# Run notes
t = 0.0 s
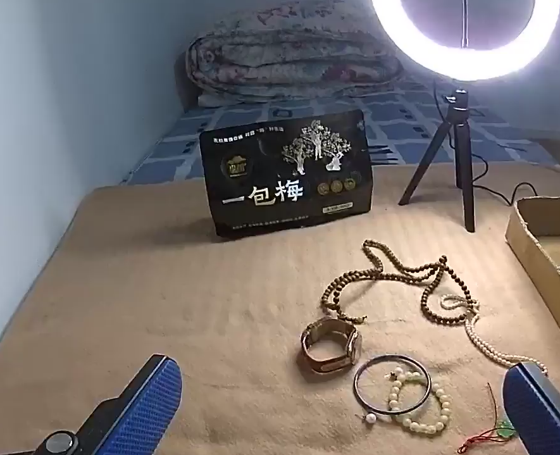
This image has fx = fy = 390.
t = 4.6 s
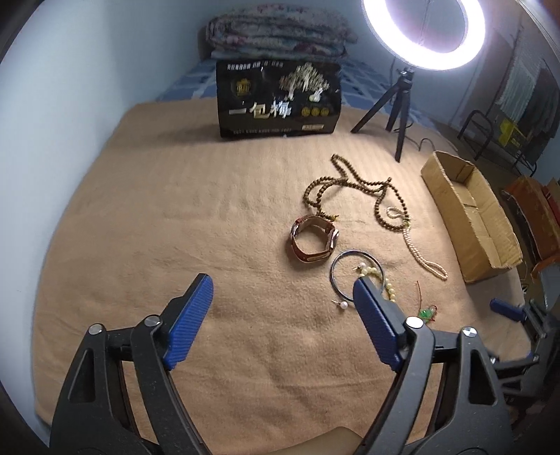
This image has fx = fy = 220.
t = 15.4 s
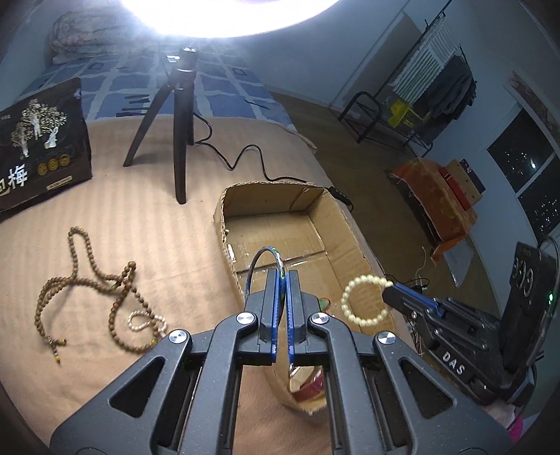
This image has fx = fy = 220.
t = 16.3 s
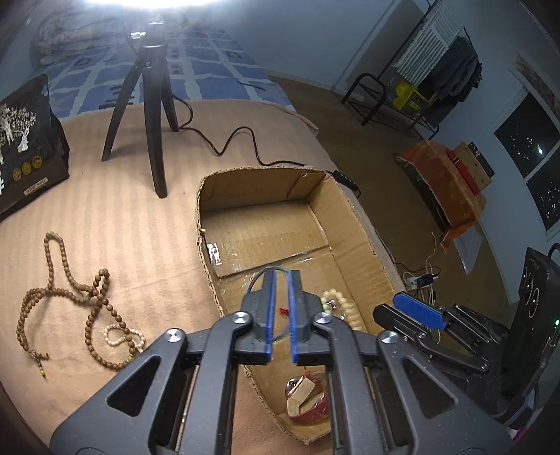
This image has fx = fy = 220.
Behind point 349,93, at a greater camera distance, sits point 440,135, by 23.3 in.
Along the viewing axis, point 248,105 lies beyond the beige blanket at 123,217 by 8.5 in.
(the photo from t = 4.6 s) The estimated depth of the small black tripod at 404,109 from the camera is 13.9 in.
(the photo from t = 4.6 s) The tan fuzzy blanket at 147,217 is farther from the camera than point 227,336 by 2.7 in.
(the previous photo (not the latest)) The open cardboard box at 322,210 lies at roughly 13.3 in from the camera.
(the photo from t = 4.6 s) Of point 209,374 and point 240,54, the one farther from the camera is point 240,54.
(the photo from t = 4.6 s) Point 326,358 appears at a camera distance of 7.5 in.
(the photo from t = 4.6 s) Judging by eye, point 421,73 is 48.2 in from the camera.
